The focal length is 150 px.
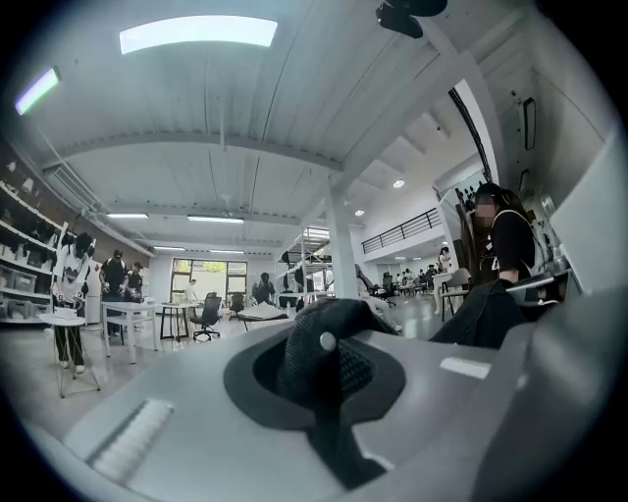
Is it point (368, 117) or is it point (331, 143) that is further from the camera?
point (331, 143)

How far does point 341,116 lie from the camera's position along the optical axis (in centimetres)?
140.1

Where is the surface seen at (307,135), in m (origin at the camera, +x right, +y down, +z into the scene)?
(-0.040, -1.473, 1.660)

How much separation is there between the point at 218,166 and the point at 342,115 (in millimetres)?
1918

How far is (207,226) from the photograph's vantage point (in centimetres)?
371.9

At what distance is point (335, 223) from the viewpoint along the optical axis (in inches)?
85.88

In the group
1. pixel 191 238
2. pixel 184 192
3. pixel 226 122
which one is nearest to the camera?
pixel 226 122

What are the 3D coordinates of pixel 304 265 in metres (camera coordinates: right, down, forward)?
(-0.084, 0.236, 2.041)

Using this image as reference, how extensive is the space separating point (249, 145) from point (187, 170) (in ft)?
4.072

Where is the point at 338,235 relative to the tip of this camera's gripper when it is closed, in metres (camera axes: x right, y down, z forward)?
(0.388, -0.236, 2.010)

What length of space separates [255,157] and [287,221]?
76.65 inches

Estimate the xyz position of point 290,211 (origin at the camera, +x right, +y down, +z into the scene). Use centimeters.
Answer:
(-47.7, -89.6, 349.0)

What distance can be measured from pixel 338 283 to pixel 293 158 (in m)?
1.811

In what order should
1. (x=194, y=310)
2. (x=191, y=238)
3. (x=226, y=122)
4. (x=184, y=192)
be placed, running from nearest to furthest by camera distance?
(x=226, y=122) < (x=184, y=192) < (x=194, y=310) < (x=191, y=238)

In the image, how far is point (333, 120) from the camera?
57.14 inches

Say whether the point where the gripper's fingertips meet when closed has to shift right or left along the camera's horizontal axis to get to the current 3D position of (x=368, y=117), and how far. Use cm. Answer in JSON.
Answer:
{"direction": "right", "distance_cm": 70.0}

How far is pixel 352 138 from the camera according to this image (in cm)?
171.5

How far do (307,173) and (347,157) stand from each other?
715mm

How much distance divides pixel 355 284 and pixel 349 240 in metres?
0.657

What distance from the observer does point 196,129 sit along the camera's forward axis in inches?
49.39

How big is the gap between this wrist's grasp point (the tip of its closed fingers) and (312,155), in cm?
229.6

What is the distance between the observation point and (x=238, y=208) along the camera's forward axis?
10.251ft

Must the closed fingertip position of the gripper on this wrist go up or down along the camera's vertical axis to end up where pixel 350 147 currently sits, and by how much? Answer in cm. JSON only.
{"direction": "up", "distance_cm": 151.8}

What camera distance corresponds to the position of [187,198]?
8.052ft

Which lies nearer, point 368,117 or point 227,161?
point 368,117

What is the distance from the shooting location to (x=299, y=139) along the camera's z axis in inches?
67.23
